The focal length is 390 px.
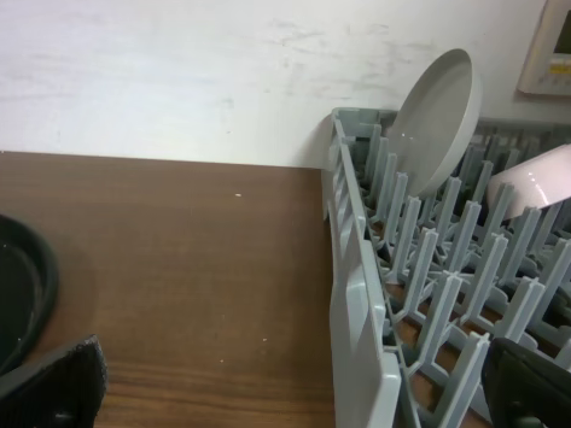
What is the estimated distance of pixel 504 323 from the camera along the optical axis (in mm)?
263

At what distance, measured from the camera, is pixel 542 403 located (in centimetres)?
7.3

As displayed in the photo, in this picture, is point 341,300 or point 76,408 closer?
point 76,408

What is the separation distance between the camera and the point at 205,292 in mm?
363

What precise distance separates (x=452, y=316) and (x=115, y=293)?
30.2cm

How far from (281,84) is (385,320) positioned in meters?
0.437

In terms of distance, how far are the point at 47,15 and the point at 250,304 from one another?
0.481 m

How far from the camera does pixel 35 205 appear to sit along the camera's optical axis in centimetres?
48.0

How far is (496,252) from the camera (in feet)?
0.961

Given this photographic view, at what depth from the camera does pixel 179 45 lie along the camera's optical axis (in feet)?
1.761

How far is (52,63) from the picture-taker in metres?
0.551

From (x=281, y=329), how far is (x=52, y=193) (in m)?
0.372

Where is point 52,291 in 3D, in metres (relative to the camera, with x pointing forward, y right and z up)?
(0.341, -0.203, -0.067)

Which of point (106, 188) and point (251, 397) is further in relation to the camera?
point (106, 188)

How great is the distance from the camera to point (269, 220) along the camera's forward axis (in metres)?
0.483

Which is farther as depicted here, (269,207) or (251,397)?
(269,207)

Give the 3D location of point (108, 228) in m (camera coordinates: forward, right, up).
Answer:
(0.446, -0.202, -0.016)

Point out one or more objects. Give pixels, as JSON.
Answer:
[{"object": "rack wall", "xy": [359, 297]}]
